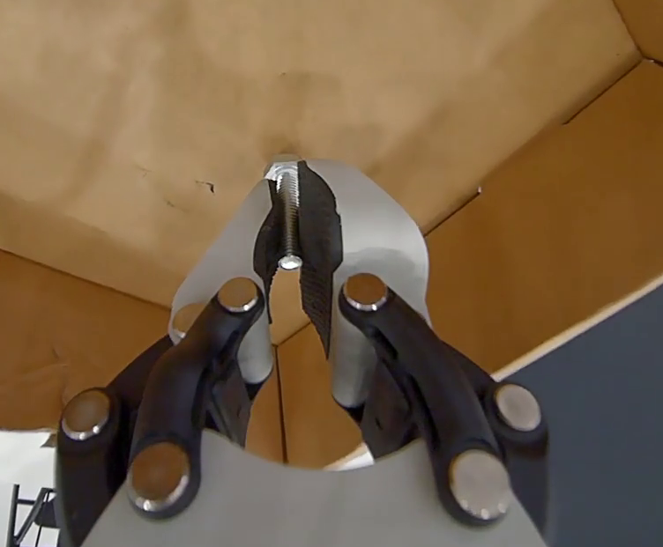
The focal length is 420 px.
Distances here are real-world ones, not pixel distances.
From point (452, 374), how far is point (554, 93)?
11.8 cm

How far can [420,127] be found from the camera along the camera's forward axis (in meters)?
0.142

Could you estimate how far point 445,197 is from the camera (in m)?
0.170

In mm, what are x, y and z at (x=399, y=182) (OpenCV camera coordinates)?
(25, -35, 160)

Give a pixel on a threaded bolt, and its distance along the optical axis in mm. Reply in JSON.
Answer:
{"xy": [286, 226], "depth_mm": 125}

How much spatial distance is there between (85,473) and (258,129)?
10.0 centimetres

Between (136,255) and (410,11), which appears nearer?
(410,11)

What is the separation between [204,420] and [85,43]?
0.329 ft

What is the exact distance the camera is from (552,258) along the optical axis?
141 mm

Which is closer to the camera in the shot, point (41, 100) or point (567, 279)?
point (41, 100)

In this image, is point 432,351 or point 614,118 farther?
point 614,118

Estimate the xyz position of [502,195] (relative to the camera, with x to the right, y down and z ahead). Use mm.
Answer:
(64, -30, 159)

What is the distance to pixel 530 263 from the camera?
146 mm

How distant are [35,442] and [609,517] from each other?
2.658 feet

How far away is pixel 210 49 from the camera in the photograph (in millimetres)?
109

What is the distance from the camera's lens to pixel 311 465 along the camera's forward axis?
0.604 ft

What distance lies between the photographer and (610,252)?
0.129 metres

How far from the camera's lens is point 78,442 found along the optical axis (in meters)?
0.070
